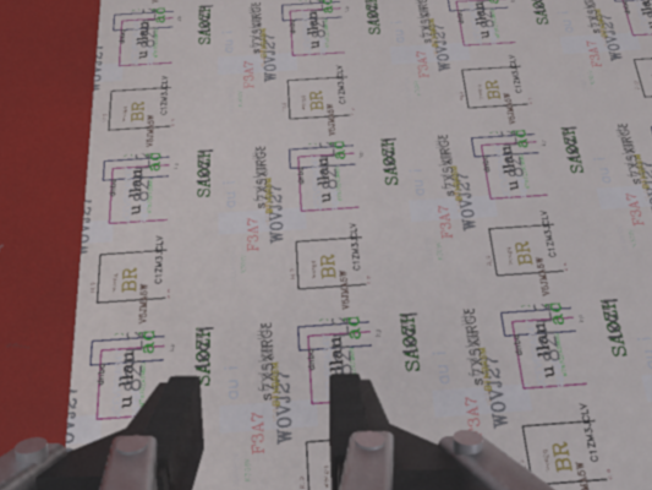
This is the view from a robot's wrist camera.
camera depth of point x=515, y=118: 212 mm
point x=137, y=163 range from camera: 208 mm
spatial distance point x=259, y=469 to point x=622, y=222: 124 mm
